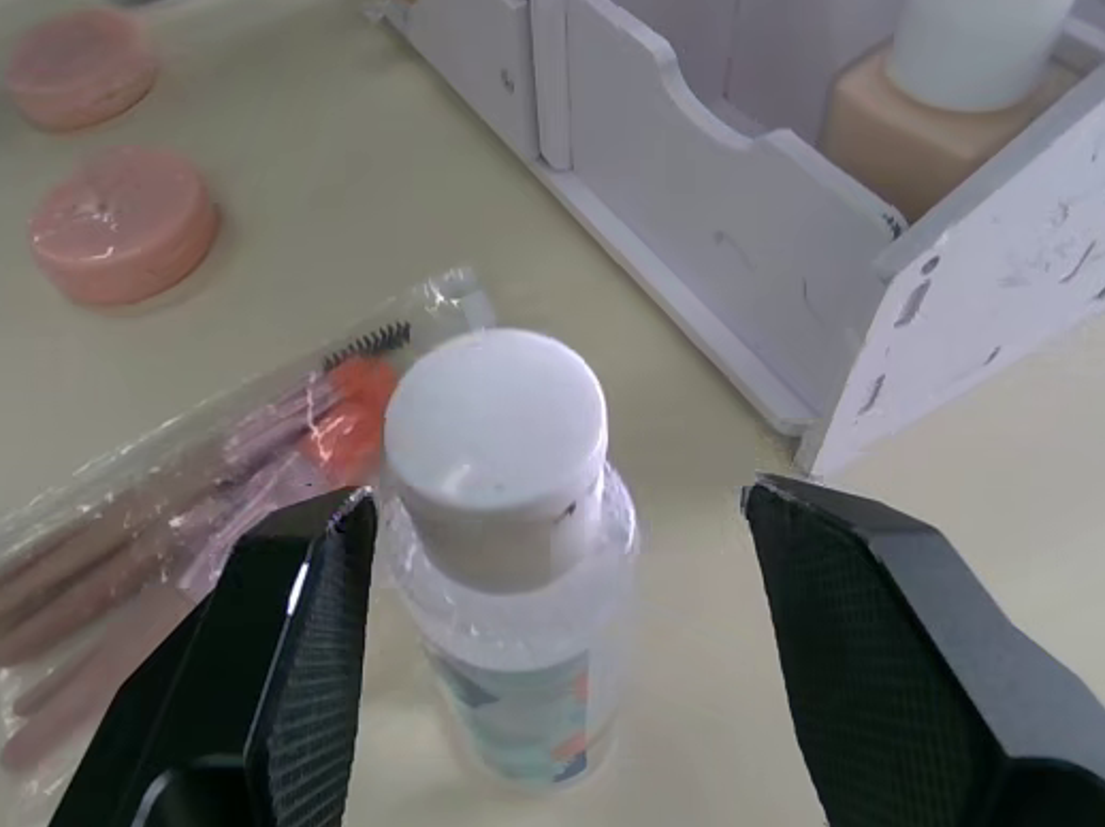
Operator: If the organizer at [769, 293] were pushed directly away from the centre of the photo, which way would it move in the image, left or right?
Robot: right
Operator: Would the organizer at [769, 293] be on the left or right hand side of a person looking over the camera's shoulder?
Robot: right
